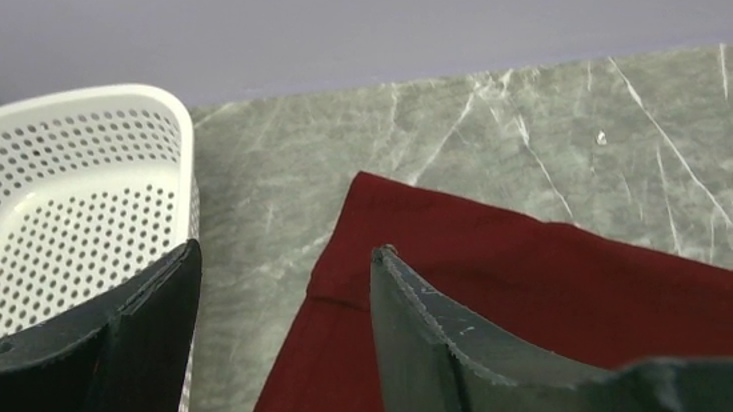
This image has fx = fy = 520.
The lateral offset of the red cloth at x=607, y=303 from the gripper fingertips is 20 centimeters right.
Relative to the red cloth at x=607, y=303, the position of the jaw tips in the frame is higher.
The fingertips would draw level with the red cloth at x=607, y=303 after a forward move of 8 centimeters.
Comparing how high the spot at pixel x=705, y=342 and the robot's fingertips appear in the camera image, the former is lower.
